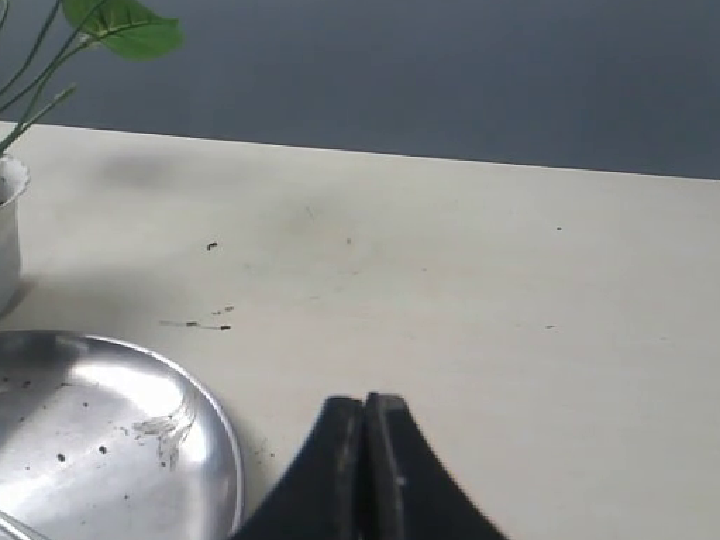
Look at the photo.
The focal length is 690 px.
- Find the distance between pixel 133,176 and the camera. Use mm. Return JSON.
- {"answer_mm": 620}
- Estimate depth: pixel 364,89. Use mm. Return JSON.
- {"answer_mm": 950}
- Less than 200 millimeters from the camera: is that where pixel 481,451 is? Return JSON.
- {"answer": false}
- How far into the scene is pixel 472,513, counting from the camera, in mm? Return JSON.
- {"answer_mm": 81}
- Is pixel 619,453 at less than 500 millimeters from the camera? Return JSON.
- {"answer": true}
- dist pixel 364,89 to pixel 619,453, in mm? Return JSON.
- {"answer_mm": 688}
